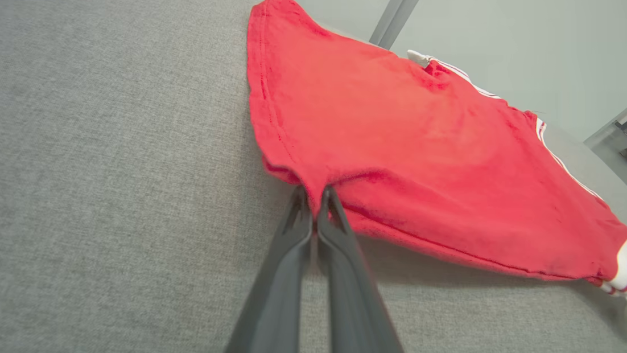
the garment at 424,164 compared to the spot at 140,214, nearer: the spot at 140,214
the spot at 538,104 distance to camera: 89.0 centimetres
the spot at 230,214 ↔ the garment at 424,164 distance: 16.2 centimetres
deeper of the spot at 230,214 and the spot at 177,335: the spot at 230,214
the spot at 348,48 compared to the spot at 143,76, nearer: the spot at 143,76
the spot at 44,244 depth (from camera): 10.8 centimetres
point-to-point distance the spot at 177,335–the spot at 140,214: 5.8 centimetres
